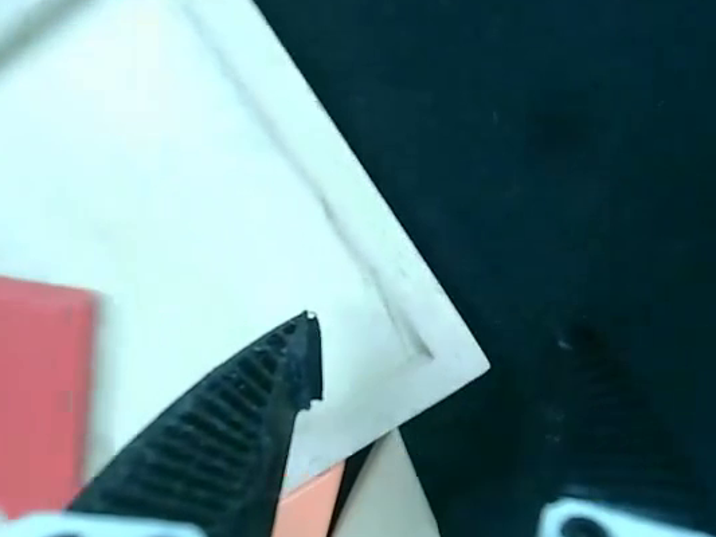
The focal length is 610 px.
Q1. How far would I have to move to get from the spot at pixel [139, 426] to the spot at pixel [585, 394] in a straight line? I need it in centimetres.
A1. approx 10.1 cm

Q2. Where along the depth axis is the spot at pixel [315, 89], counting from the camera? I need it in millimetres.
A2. It's about 129 mm away.

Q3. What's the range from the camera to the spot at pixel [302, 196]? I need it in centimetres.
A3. It's 13.4 cm away.

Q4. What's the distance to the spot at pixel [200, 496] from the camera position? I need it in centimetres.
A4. I'd estimate 8.5 cm.

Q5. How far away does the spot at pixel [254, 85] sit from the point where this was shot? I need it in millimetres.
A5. Its depth is about 126 mm.

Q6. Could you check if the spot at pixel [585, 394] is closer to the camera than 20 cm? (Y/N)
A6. Y

